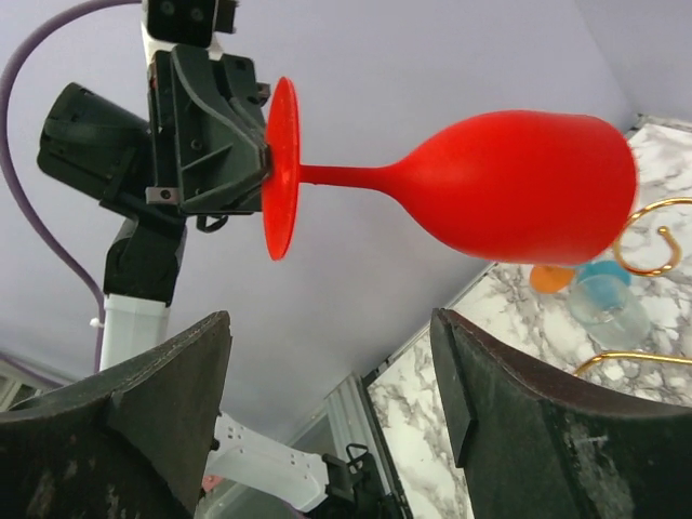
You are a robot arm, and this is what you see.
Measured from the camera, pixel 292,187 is 16.2 cm away.
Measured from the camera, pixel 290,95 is 15.7 cm away.
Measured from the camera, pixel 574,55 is 69.5 cm away.
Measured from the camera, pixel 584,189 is 19.0 cm away.
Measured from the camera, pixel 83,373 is 79.1 cm away.
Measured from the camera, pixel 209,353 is 12.2 cm away.
